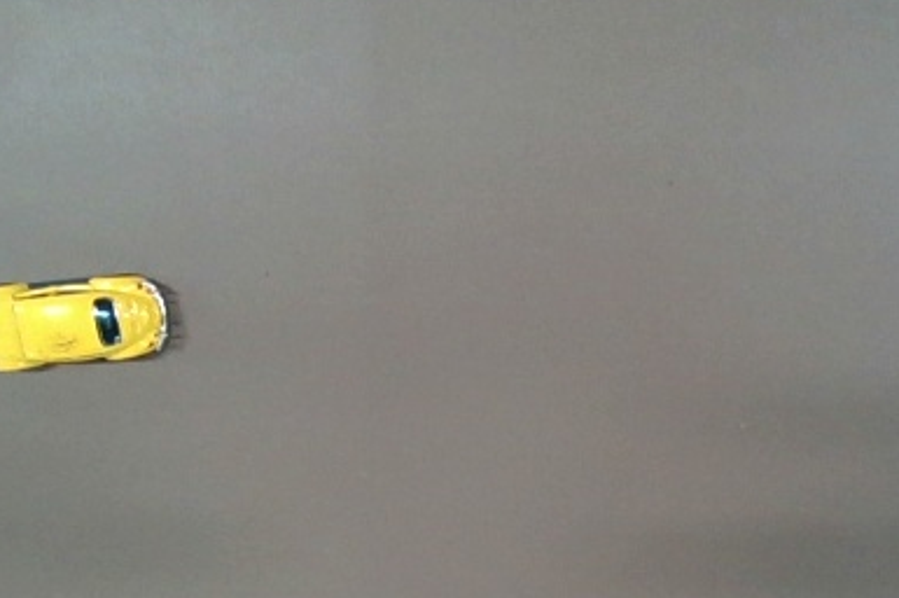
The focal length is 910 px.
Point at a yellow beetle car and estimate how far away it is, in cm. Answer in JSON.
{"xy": [33, 325], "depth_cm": 47.8}
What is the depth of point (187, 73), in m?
0.474
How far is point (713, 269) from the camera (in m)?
0.485
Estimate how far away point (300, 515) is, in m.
0.533
